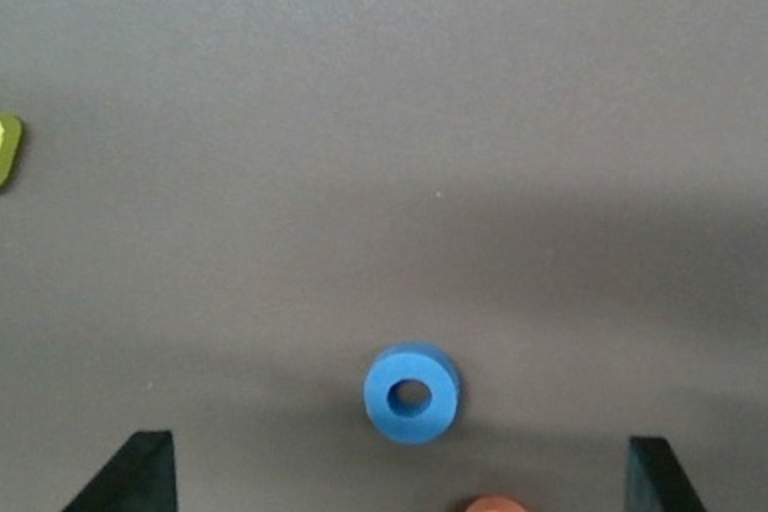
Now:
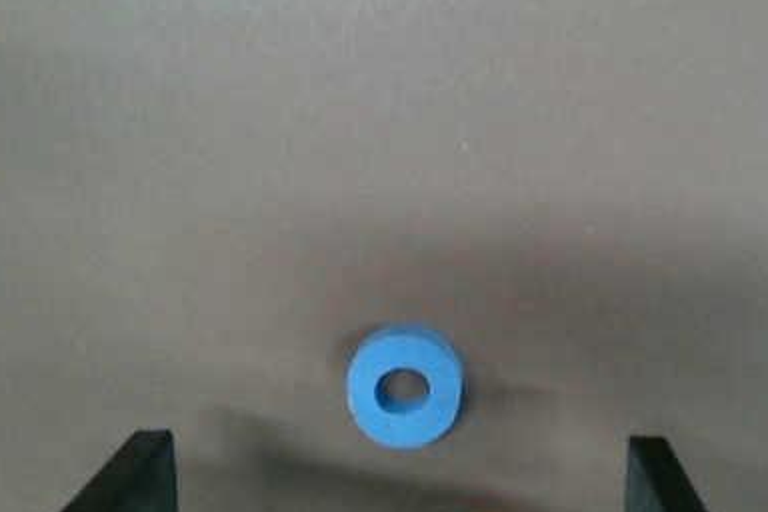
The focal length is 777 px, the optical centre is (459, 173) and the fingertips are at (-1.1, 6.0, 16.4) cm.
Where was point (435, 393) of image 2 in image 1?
[436, 397]
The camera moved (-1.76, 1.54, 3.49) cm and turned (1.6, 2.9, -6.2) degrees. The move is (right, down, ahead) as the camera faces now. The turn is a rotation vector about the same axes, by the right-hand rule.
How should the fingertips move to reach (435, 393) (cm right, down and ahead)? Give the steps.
Same point in image 1: (436, 397)
Lens distortion: small
With the camera's turn undone = (436, 397) rotated by (-1.6, -2.9, 6.2) degrees = (371, 416)
Shift in x = 371 − 435 = -64 px
Pixels from centre = 371 − 459 = -88 px
Depth = (focal length × move right − pixels from centre × move ahead) / shift = (777 × (-1.76) − (-88) × 3.49) / (-64) = (-1367.52 − (-307.12)) / (-64) = -1060.4 / (-64) = 16.6 cm
Right of the camera = (x − centre x) × depth / focal length = (435 − 459) × 16.6 / 777 = -0.5 cm
Down from the camera = (y − centre y) × depth / focal length = (393 − 173) × 16.6 / 777 = 4.7 cm
From the fingertips = (right, down, depth) − fingertips = (-0.5, 4.7, 16.6) − (-1.1, 6.0, 16.4) = (0.6, -1.3, 0.2) cm
Between the fingers? maybe
